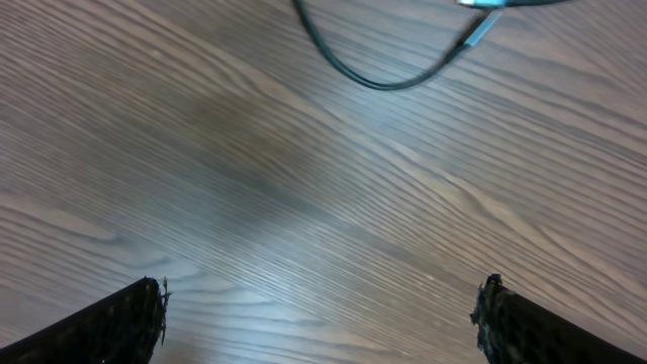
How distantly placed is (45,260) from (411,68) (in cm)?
31.6

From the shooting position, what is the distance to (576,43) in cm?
23.7

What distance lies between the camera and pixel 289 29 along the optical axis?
0.728 feet

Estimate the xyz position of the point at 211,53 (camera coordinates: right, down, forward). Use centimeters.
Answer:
(-7.7, -8.8, 22.3)

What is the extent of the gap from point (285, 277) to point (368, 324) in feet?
0.286

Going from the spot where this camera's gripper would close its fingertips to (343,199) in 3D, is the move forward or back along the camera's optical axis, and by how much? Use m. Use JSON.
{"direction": "forward", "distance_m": 0.162}

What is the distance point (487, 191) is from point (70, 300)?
0.351 metres

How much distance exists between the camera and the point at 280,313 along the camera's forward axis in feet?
0.927

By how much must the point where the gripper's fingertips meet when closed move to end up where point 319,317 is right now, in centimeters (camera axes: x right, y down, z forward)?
(-0.3, 8.4, 19.1)

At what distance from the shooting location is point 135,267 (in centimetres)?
26.2

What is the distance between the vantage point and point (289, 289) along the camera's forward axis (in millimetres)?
276

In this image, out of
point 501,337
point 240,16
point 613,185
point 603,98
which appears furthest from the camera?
point 613,185

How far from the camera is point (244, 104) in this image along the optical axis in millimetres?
233

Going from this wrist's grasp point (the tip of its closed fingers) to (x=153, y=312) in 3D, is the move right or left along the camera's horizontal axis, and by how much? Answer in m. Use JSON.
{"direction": "left", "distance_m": 0.047}

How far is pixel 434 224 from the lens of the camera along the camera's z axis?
26.8 centimetres

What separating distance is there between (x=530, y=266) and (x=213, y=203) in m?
0.273

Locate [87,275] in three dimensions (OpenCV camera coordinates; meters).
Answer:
(-0.191, 0.074, 0.261)

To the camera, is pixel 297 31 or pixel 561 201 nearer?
pixel 297 31

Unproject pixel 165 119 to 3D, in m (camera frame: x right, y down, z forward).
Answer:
(-0.114, -0.045, 0.232)

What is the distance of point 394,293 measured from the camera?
0.931ft

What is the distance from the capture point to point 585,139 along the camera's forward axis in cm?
25.7

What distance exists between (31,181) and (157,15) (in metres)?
0.153

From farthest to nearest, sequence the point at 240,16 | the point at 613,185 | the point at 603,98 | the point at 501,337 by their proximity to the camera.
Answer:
the point at 613,185, the point at 603,98, the point at 240,16, the point at 501,337

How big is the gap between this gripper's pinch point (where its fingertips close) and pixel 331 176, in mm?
161

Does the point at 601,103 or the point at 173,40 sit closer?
the point at 173,40

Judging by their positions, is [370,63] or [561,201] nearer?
[370,63]

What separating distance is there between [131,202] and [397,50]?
226mm
